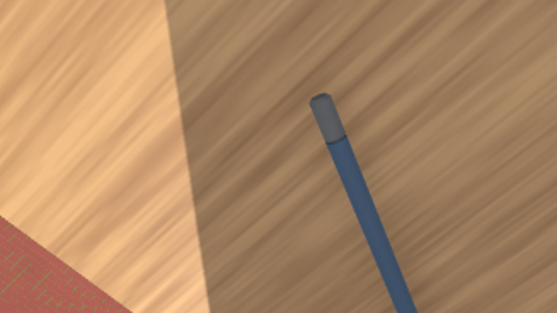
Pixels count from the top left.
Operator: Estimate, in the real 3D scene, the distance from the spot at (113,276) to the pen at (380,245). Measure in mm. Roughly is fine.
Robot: ~99mm
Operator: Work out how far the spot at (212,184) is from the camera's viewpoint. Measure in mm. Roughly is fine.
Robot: ~215mm
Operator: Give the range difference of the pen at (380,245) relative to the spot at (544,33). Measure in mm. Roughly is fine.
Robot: ~30mm
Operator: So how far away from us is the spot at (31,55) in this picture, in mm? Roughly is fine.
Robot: ~207mm
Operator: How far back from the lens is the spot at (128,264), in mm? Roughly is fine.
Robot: ~234mm
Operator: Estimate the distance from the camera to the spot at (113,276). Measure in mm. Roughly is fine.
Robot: ~237mm
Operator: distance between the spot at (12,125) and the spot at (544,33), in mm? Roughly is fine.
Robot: ~168mm
